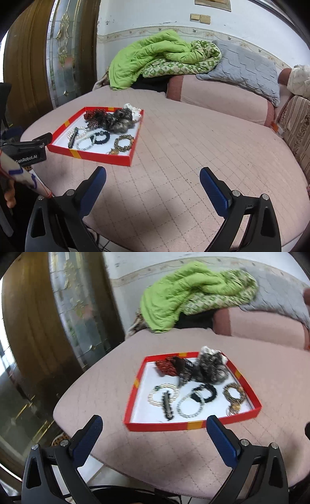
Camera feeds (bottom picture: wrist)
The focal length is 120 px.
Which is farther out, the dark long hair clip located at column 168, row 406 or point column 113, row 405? point column 113, row 405
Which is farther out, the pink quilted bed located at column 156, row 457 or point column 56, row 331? point column 56, row 331
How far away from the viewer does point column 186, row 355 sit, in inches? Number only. 15.6
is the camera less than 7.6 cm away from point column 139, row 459 No
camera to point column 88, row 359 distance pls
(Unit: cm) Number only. 87.0
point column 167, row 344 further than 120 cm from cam No
